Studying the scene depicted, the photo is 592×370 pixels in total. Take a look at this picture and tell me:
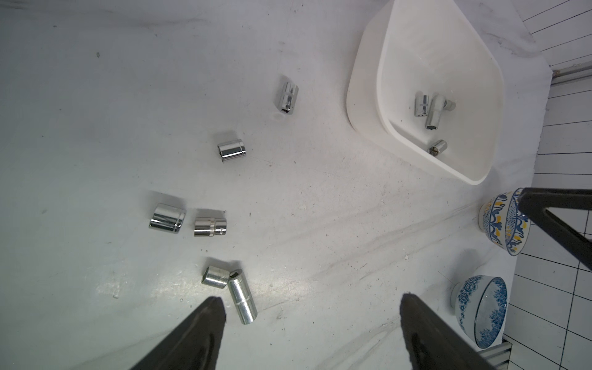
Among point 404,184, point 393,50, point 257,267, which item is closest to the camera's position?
point 257,267

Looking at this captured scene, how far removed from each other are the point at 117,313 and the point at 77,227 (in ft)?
0.232

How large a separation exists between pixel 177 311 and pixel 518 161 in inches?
29.68

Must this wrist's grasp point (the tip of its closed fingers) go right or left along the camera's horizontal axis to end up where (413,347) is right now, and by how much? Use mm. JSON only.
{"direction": "right", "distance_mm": 44}

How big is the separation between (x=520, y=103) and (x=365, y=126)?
0.547 metres

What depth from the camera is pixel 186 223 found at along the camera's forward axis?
0.184 meters

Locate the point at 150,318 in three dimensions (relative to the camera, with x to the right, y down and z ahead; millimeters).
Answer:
(-130, 108, 177)

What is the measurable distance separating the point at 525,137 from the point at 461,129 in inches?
14.25

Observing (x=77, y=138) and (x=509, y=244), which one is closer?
(x=77, y=138)

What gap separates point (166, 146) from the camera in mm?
172

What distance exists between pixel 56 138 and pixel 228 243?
0.142 metres

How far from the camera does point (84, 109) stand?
0.147 metres

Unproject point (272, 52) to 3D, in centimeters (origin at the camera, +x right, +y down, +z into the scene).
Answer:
(-3.1, -12.3, 20.6)

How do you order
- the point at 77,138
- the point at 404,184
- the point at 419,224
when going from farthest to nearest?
the point at 419,224, the point at 404,184, the point at 77,138

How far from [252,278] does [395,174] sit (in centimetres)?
23.5

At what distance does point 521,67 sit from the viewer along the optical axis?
19.05 inches

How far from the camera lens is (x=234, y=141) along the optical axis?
0.615ft

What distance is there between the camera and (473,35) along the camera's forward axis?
0.253 m

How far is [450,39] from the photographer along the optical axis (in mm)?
267

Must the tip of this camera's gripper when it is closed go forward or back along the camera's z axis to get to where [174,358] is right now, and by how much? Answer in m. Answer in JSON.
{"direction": "back", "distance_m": 0.030}

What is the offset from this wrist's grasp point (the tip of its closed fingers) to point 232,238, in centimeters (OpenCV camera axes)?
(-7.0, -0.1, 10.9)

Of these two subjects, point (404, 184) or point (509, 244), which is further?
point (509, 244)

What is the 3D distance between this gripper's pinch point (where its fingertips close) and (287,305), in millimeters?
167

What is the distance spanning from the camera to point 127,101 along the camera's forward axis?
0.157m

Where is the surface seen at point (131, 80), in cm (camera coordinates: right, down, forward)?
(-13.0, -7.4, 15.7)

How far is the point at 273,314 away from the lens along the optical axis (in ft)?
0.765

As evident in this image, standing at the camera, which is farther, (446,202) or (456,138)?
(446,202)
